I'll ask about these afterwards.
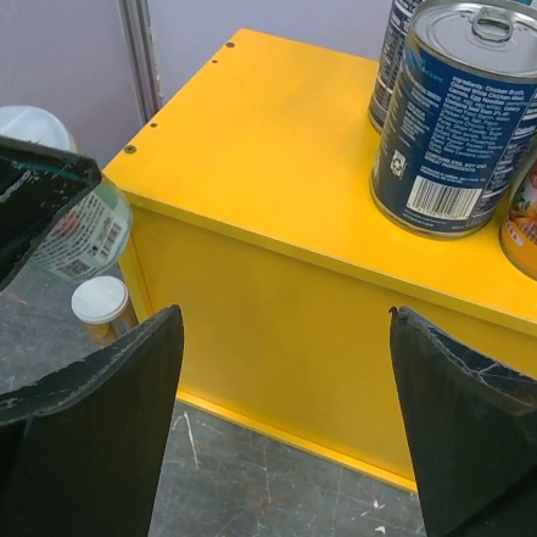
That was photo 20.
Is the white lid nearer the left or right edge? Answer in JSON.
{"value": "left"}

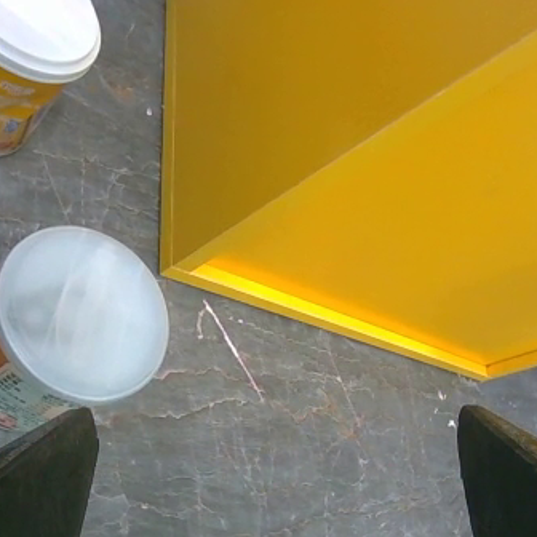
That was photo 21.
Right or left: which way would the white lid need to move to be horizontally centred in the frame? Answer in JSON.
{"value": "right"}

